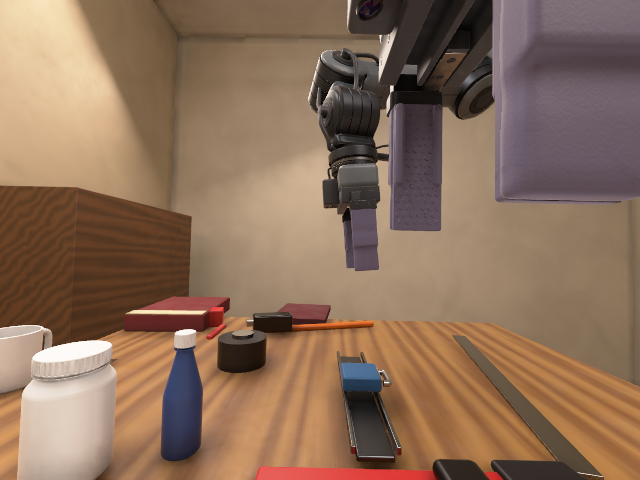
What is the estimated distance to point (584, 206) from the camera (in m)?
2.232

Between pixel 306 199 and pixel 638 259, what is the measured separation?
2.603 m

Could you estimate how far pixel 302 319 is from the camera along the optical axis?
90.4 centimetres

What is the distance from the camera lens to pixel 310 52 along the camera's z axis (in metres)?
2.284

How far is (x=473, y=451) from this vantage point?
1.139 ft

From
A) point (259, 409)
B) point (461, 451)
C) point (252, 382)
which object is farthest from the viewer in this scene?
point (252, 382)

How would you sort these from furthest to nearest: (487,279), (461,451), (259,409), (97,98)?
(487,279)
(97,98)
(259,409)
(461,451)

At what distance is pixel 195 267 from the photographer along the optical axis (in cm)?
223.0

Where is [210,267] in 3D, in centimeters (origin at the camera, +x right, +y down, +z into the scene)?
(-86.4, 21.7, 223.0)

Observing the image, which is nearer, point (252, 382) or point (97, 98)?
point (252, 382)

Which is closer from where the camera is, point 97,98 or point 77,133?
point 77,133

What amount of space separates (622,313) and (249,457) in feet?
10.148

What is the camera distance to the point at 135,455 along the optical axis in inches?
12.92

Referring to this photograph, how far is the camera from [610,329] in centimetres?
219.9

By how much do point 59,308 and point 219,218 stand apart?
1.313m

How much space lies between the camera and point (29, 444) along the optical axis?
0.264 metres

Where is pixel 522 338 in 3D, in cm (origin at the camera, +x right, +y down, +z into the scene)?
(58.5, 28.4, 81.6)

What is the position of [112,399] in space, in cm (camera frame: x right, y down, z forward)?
(-22.8, 17.5, 31.0)

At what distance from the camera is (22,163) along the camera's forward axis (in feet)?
3.722

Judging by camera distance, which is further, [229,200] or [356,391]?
[229,200]

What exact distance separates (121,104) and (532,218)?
2.980m

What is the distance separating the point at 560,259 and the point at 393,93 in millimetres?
2767

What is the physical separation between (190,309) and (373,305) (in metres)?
1.601
